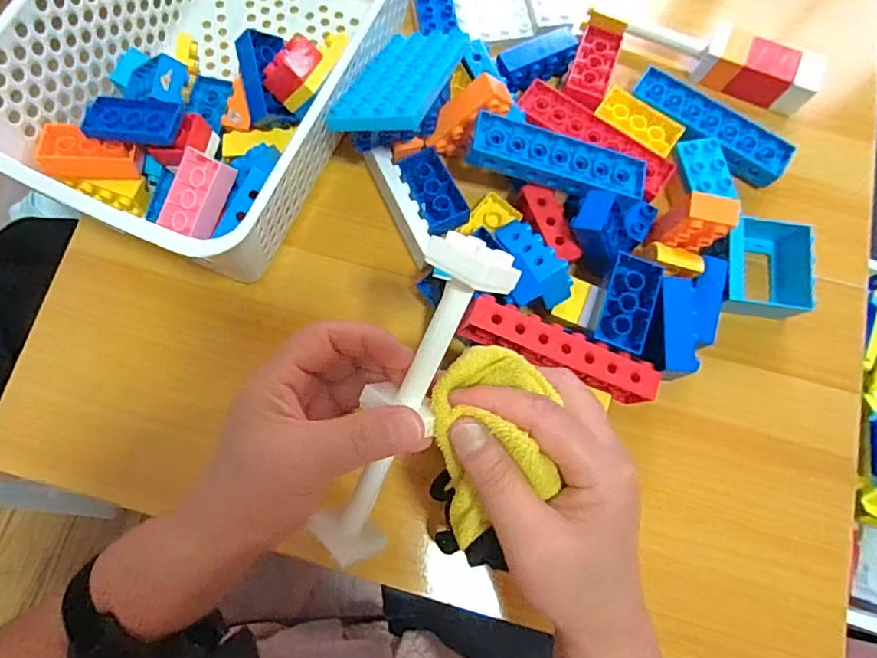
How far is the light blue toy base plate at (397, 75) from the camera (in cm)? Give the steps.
Edges: (328, 128), (468, 38)
True size ≈ 11.8 cm
Size in pixels = √((468 − 328)² + (128 − 38)²) = 166 px
Focal length ≈ 550 px
Distance = focal length × true size / size in pixels = 550 × 11.8 / 166 = 39.1 cm
